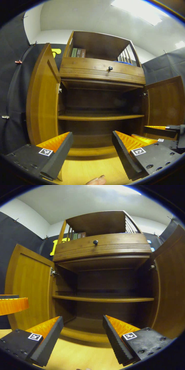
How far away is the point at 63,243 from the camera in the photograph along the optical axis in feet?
1.533

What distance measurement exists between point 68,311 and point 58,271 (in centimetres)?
36.8

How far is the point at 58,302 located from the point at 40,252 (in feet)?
3.155

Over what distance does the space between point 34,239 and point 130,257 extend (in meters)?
1.257

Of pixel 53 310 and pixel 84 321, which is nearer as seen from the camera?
pixel 53 310

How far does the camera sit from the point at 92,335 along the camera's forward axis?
428mm

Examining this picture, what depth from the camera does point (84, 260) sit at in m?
0.412

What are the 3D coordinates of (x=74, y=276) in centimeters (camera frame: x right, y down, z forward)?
(-15.9, -1.2, 72.4)

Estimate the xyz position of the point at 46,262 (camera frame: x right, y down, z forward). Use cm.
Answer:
(-24.3, -9.5, 38.8)

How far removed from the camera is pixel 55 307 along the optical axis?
0.455 metres

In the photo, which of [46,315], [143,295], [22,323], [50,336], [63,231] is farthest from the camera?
[63,231]

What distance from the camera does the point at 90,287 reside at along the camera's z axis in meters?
0.726

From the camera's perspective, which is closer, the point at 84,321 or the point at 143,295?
the point at 143,295

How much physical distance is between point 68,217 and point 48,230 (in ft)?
2.171

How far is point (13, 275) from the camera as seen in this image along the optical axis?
0.199 meters

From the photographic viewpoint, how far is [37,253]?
96.6cm

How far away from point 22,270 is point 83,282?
0.552 meters

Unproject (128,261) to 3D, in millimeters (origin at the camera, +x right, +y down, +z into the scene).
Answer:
(200, -100, 412)

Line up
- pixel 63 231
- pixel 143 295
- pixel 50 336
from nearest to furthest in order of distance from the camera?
1. pixel 50 336
2. pixel 143 295
3. pixel 63 231

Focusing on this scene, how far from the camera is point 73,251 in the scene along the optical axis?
0.426m

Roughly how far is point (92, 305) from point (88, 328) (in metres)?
0.245

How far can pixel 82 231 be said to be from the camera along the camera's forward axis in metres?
0.787

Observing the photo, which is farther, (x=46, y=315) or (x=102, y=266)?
(x=102, y=266)
